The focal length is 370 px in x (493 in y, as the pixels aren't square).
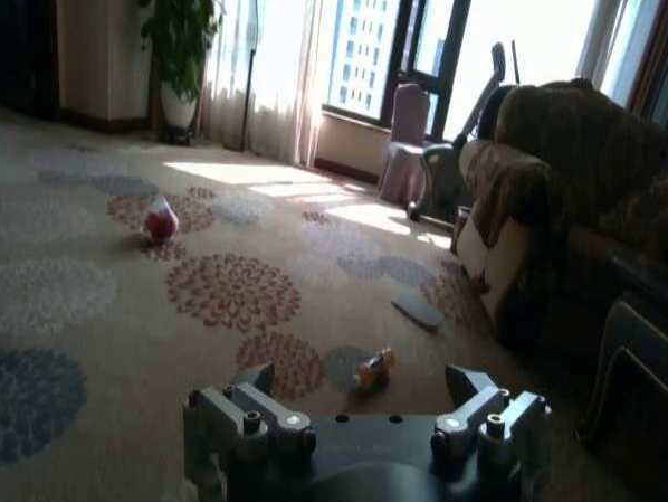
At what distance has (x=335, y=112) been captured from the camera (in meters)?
4.063

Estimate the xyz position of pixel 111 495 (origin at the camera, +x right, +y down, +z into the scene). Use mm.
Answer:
(-475, 392, 781)

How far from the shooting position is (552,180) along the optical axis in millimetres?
1481

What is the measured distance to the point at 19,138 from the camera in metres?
2.624

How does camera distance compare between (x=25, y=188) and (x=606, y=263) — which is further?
(x=25, y=188)

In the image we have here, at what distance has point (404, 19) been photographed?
390.4cm

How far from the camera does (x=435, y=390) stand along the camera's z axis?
1.320 m

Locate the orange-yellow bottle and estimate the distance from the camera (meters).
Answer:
[373, 368], 1.234 meters

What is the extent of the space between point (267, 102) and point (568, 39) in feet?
10.540

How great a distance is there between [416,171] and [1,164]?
3.070 meters

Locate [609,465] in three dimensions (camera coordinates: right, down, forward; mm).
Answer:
(923, 539, 1187)

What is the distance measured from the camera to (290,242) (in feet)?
7.116

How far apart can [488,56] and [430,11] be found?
2.351 feet

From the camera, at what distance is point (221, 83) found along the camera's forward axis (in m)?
3.979

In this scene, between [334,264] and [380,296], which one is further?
[334,264]

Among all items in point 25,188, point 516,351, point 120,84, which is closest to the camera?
point 516,351

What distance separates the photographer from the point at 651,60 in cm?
342.2

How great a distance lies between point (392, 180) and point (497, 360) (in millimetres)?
2196
